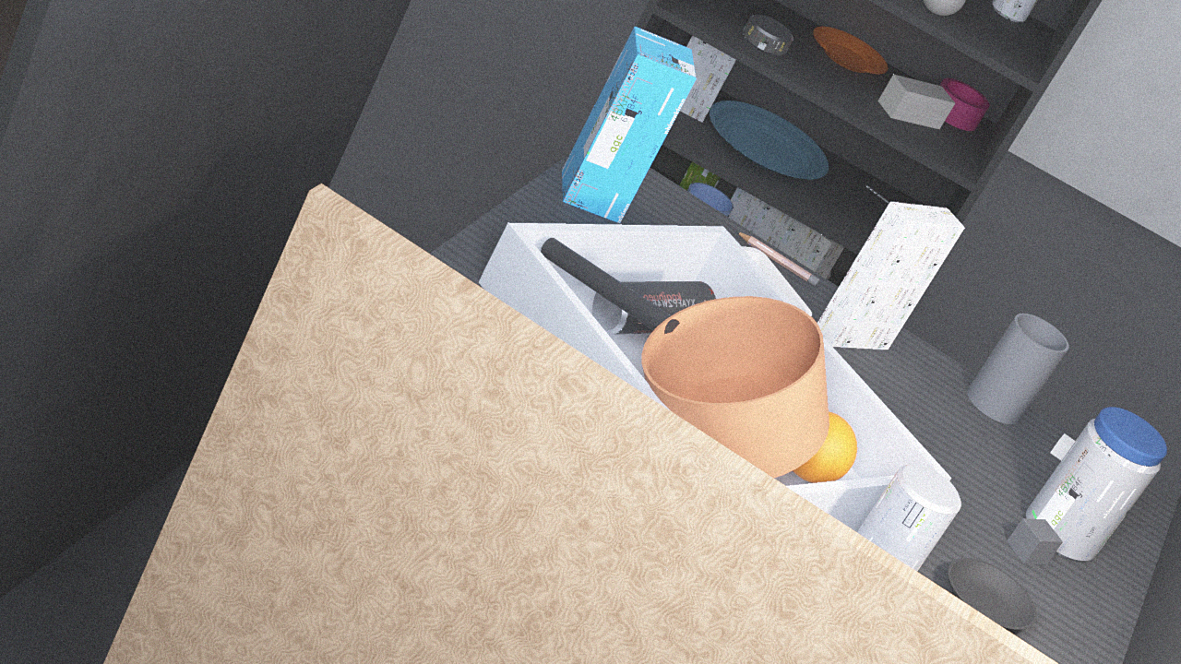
The image puts the bowl at (992, 593) at a depth of 6.8 ft.
The image puts the mug at (1018, 368) at a depth of 7.7 ft.
The image puts the cube at (1062, 446) at a depth of 7.8 ft.
